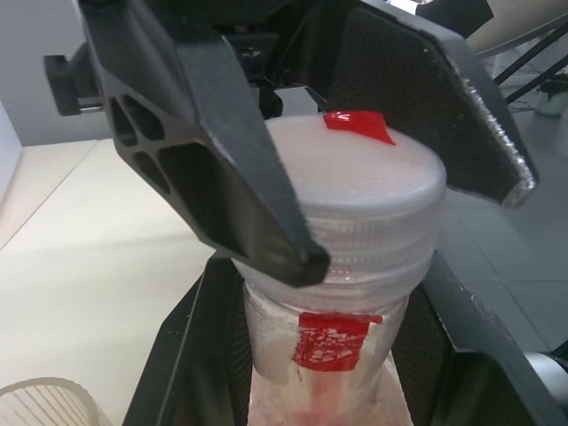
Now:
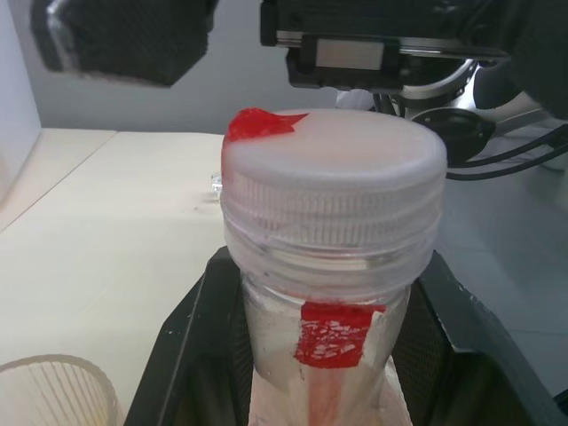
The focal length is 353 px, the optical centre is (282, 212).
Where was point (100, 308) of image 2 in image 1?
[97, 320]
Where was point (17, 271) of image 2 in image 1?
[13, 294]
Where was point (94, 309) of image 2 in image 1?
[91, 321]
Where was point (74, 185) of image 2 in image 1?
[61, 200]
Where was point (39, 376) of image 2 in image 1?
[25, 401]
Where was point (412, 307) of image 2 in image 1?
on the gripper
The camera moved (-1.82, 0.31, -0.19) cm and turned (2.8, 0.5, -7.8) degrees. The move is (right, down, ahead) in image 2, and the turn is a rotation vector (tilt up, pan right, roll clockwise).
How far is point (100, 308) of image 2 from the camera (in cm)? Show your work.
In image 1: (97, 320)
Lens distortion: small
Without the rotation = (97, 320) rotated by (-2.8, -0.5, 7.8) degrees = (76, 313)
Parallax in x = 76 − 100 = -24 px
Pixels from centre = 76 − 282 = -206 px
Depth = (focal length × move right − pixels from centre × move ahead) ÷ parallax = (353 × (-1.82) − (-206) × (-0.19)) ÷ (-24) = (-642.46 − 39.14) ÷ (-24) = -681.6 ÷ (-24) = 28.4 cm
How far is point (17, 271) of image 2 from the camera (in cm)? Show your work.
In image 1: (13, 294)
Lens distortion: small
Without the rotation = (13, 294) rotated by (-2.8, -0.5, 7.8) degrees = (-5, 275)
Parallax in x = -5 − 17 = -22 px
Pixels from centre = -5 − 282 = -287 px
Depth = (focal length × move right − pixels from centre × move ahead) ÷ parallax = (353 × (-1.82) − (-287) × (-0.19)) ÷ (-22) = (-642.46 − 54.53) ÷ (-22) = -696.99 ÷ (-22) = 31.7 cm
